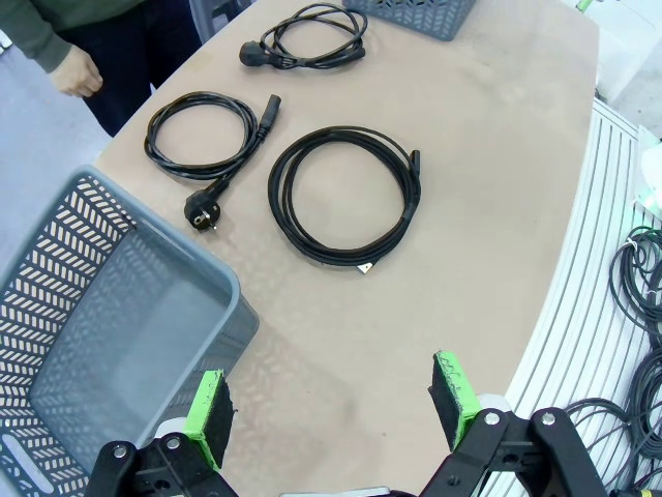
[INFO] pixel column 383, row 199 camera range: 42cm
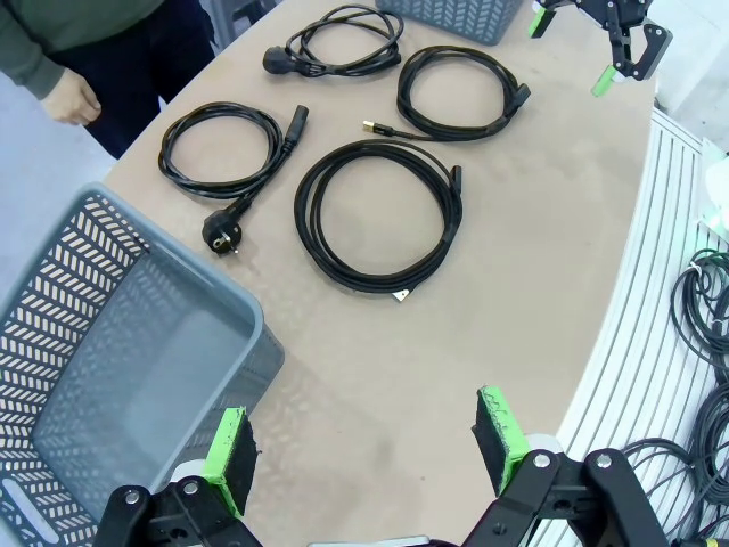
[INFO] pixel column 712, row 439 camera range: 46cm
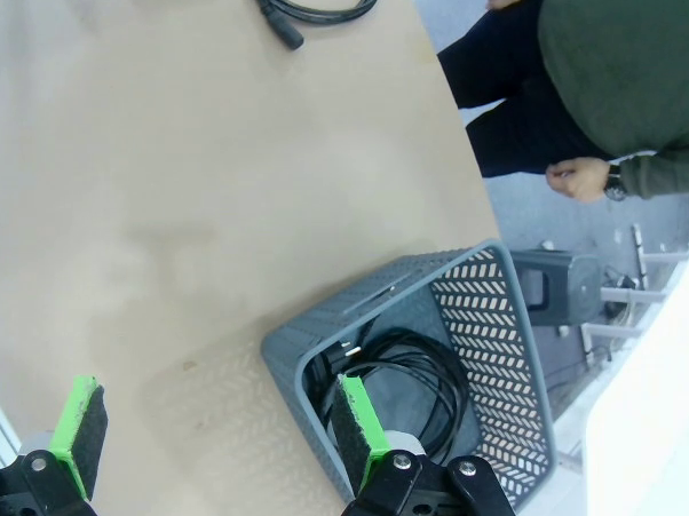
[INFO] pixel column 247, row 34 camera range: 40cm
